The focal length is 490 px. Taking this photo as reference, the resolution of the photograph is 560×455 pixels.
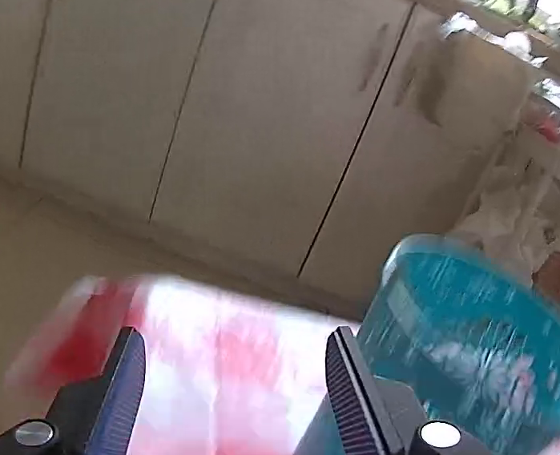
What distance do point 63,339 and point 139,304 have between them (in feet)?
0.385

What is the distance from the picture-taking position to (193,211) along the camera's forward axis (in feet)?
3.675

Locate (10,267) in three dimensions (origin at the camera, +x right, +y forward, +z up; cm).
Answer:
(-56.3, 92.4, -8.8)

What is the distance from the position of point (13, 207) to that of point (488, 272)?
1.136 m

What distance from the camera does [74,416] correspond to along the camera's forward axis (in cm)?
8.1

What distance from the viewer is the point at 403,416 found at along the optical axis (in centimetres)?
8.9

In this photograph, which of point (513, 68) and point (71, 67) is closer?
point (513, 68)

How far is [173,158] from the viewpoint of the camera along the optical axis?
106.4 cm

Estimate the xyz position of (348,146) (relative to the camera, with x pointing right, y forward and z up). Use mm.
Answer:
(142, 1004, 166)

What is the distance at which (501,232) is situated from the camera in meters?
0.796

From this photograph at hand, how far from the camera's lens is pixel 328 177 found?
103.9 cm

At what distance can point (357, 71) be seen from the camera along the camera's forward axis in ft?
3.074

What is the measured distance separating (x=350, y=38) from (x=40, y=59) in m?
0.689

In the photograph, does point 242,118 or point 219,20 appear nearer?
point 219,20

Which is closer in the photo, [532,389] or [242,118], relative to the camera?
[532,389]

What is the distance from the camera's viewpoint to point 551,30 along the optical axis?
1.335 metres

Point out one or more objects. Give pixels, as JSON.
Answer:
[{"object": "teal plastic cup", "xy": [484, 352]}]

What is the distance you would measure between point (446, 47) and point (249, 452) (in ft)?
2.515
